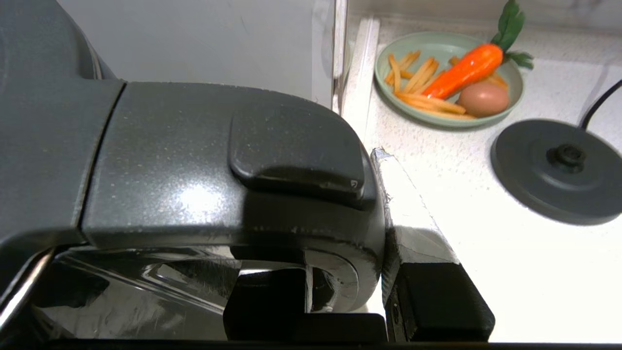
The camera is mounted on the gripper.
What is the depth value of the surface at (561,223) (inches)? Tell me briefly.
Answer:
The surface at (561,223) is at a depth of 12.8 inches.
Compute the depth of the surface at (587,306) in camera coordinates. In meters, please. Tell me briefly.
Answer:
The estimated depth of the surface at (587,306) from the camera is 0.277 meters.
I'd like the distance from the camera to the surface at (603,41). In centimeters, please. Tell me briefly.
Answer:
The distance between the lens and the surface at (603,41) is 46.2 centimeters.
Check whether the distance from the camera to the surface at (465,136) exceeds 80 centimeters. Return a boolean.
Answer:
False
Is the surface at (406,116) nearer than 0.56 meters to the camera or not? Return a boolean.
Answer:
True
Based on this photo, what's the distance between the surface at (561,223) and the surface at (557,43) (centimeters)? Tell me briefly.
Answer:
From the surface at (561,223) to the surface at (557,43) it is 31.1 centimeters.
